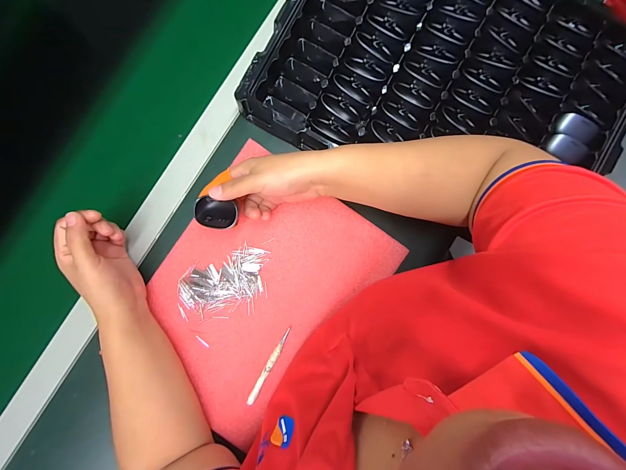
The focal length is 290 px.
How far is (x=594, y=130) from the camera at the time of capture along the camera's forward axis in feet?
1.25

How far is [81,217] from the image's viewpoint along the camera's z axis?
0.31 metres

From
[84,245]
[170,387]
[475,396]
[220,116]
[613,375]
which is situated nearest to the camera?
[613,375]

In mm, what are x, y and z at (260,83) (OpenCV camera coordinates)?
(-67, -192, 372)

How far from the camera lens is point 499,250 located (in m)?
0.23

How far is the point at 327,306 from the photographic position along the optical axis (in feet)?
1.29

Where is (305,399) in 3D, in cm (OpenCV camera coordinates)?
(-0.7, 15.5, 27.6)

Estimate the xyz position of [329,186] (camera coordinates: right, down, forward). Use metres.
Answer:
(0.019, -0.054, 0.325)

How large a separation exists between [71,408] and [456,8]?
76.9cm

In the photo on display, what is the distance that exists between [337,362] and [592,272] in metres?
0.20

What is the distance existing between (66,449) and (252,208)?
1.483 ft

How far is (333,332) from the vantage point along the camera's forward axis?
0.31m

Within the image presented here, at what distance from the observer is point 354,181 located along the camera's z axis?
318mm

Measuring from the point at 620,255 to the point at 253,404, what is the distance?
1.310 feet

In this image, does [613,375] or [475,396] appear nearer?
[613,375]

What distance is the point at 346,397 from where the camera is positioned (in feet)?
0.82

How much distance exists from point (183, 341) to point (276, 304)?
0.432 ft

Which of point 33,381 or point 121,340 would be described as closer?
point 121,340

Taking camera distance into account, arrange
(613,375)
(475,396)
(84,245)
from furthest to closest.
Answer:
(84,245), (475,396), (613,375)

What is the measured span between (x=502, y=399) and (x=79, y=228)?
0.39 metres

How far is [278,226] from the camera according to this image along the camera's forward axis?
1.294 feet

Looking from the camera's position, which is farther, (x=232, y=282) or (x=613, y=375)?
(x=232, y=282)

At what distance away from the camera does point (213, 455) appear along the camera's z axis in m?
0.37
